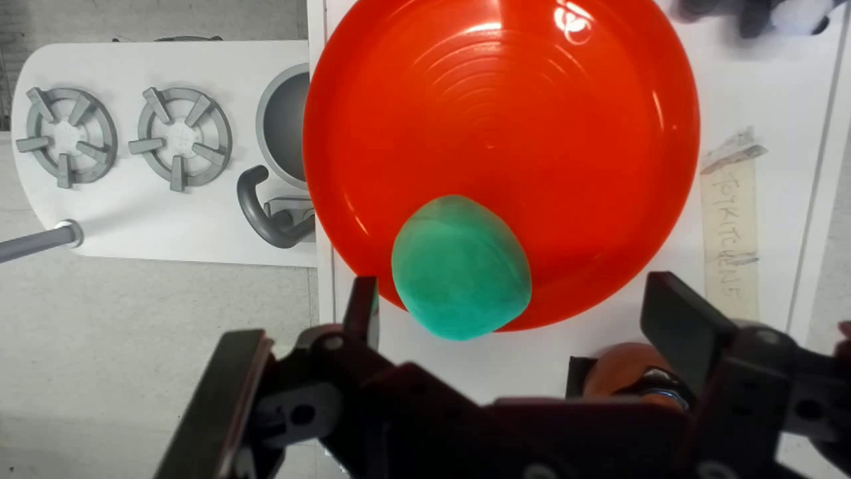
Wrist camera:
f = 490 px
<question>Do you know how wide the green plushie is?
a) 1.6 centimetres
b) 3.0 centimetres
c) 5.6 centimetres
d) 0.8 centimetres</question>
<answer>c</answer>
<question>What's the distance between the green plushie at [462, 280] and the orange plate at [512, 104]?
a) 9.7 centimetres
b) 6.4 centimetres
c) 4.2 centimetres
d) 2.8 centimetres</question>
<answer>a</answer>
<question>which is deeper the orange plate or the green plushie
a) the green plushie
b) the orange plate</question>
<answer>b</answer>
